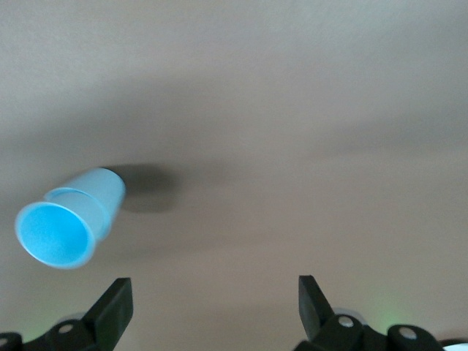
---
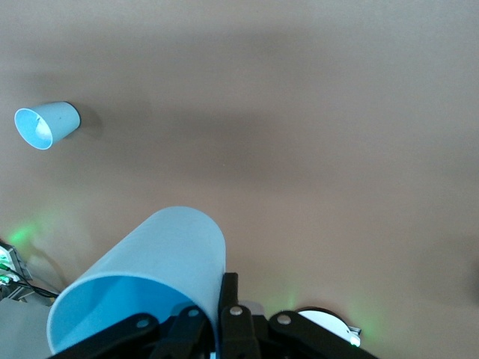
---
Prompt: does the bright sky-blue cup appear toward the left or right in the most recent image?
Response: left

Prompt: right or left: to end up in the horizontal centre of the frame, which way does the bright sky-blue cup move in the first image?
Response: right

